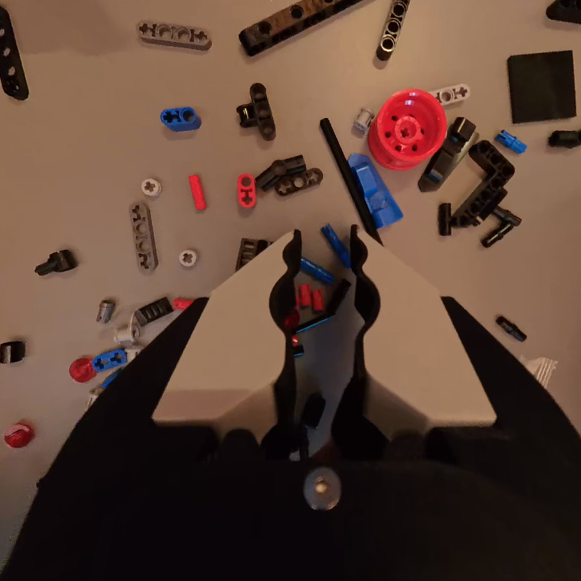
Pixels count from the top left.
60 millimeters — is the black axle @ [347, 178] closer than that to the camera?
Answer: No
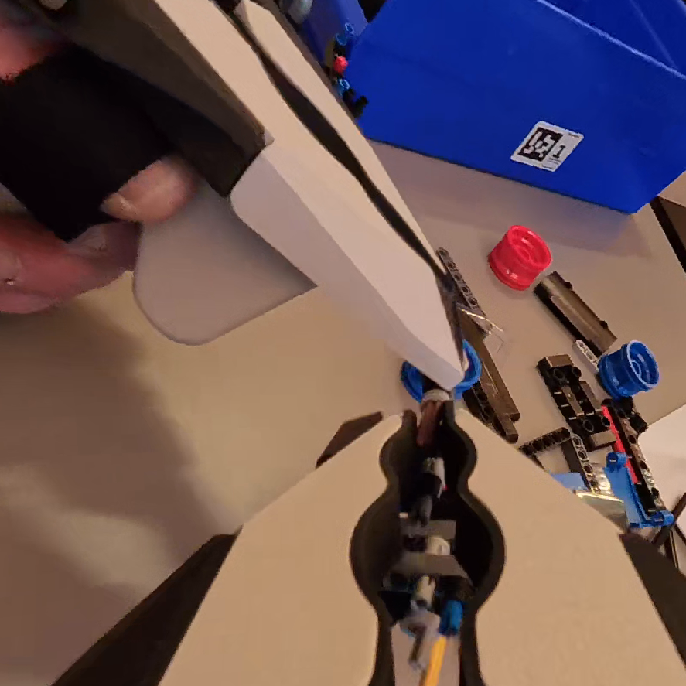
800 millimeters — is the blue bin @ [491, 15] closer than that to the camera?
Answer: Yes
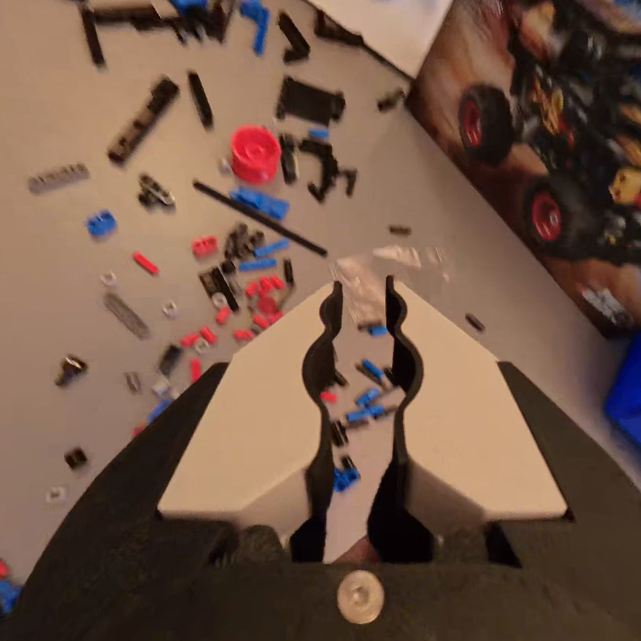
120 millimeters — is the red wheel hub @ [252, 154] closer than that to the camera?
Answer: No
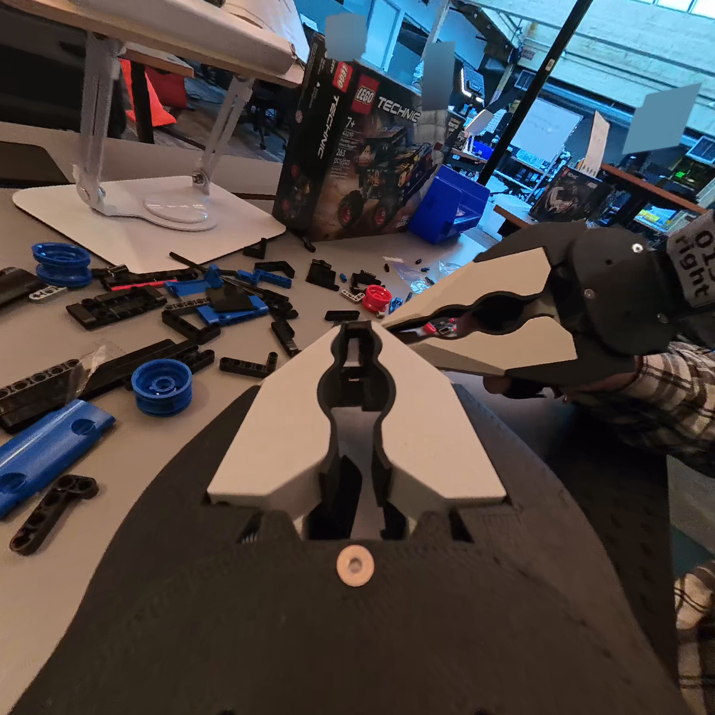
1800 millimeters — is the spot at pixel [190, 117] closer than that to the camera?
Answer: No
